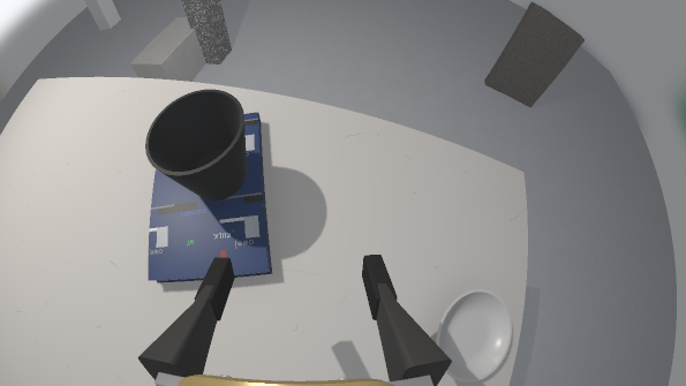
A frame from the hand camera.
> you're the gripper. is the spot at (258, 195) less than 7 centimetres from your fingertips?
No.
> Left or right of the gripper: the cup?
left
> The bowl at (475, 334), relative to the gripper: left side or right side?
right
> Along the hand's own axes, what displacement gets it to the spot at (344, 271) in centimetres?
3.9 to the right; 6.9 down; 8.4 forward
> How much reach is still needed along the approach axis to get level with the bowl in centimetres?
2.6
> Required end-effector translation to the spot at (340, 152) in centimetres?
4.2 to the right; 2.2 up; 17.9 forward
